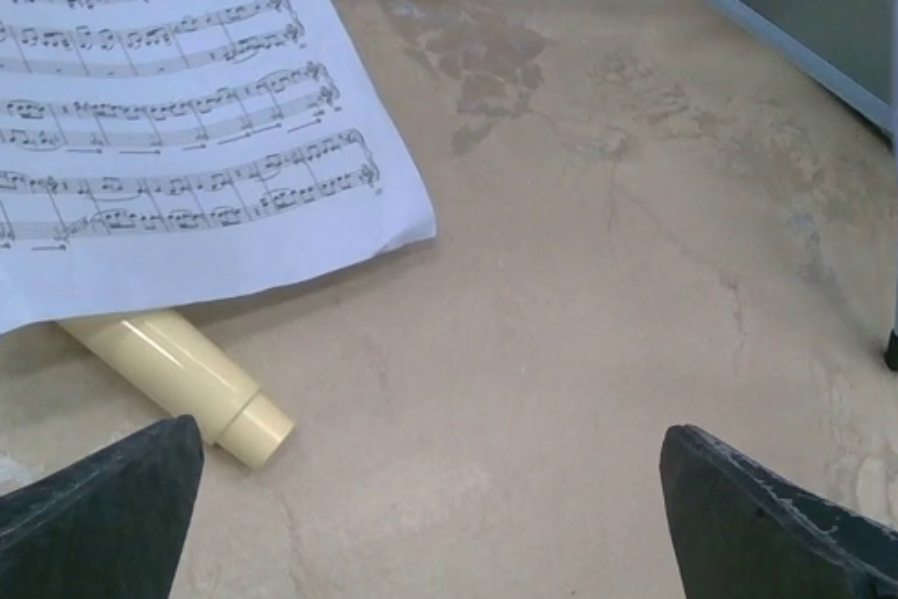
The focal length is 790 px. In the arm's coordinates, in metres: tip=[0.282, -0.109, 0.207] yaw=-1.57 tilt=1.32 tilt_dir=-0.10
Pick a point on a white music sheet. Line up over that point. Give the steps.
White music sheet: pixel (132, 128)
Where the gripper would land: (269, 574)
Gap right in the image ~ -0.083 m
Gap up in the image ~ 0.176 m
Image right, in the arm's axes = (cos(yaw), sin(yaw)) = (cos(-1.57), sin(-1.57)) = (0.001, -1.000)
Image up, in the arm's axes = (-sin(yaw), cos(yaw)) = (1.000, 0.001)
Move = gap right * image right + gap up * image up = -0.083 * (0.001, -1.000) + 0.176 * (1.000, 0.001) = (0.176, 0.083) m
Goal = tip + move = (0.282, -0.109) + (0.176, 0.083) = (0.458, -0.026) m
Length of the move = sqrt(0.176**2 + 0.083**2) = 0.195 m
Already lined up (within 0.02 m)? 0.195 >= 0.02, so no
